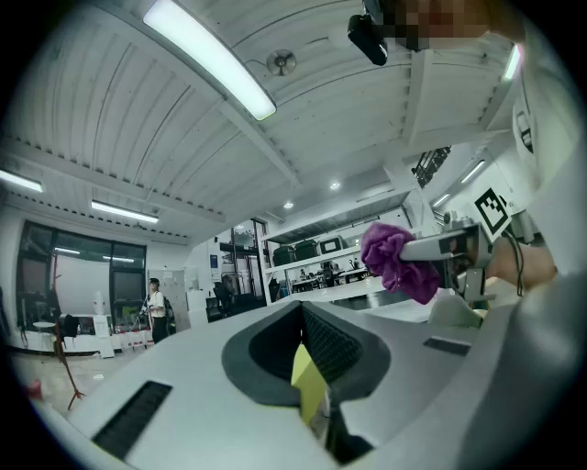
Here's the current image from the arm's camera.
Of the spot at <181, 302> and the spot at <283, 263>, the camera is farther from the spot at <181, 302>.
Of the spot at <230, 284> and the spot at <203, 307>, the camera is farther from the spot at <230, 284>.
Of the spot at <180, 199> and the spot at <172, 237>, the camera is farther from the spot at <172, 237>.
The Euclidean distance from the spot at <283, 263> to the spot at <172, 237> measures 3.73m.
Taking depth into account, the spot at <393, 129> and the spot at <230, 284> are 6.02m apart.
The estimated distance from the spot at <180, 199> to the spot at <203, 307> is 2.85m.
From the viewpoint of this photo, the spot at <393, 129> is 1.50m away.
